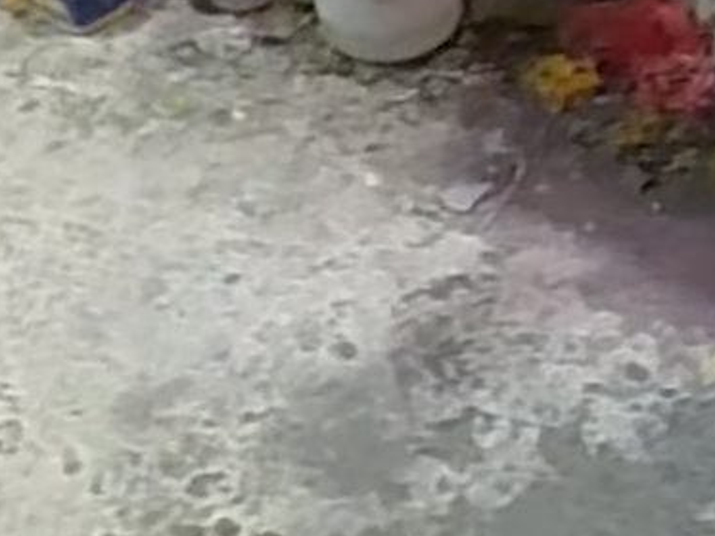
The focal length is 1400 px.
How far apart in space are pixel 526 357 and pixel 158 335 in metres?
0.35

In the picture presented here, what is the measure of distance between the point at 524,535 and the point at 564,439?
109 millimetres

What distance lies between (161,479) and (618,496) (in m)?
0.39

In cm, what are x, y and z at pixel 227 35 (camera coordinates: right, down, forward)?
(-15.3, -27.6, 168.3)

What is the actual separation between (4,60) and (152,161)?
0.28m

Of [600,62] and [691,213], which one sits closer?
[691,213]

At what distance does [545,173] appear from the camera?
1.45 meters

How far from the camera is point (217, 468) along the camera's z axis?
121.6 cm

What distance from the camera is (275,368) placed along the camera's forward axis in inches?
50.91

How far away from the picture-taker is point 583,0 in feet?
5.20

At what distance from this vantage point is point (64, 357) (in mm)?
1345

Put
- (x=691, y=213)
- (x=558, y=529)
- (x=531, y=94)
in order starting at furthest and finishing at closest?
(x=531, y=94) → (x=691, y=213) → (x=558, y=529)

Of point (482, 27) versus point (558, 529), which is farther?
point (482, 27)

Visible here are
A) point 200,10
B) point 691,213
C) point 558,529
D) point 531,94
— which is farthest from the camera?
point 200,10

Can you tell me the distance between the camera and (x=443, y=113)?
153.2 centimetres

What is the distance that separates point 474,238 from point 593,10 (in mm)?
358

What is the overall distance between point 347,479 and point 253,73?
60.8 centimetres

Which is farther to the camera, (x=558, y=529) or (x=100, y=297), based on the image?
(x=100, y=297)

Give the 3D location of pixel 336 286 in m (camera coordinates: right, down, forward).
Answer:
(-0.020, 0.018, 1.359)

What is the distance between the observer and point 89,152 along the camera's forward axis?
5.140 ft

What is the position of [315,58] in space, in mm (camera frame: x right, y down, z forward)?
(-47, -242, 1627)

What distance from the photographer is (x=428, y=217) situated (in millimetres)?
1409

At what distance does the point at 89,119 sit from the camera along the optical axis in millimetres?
1609
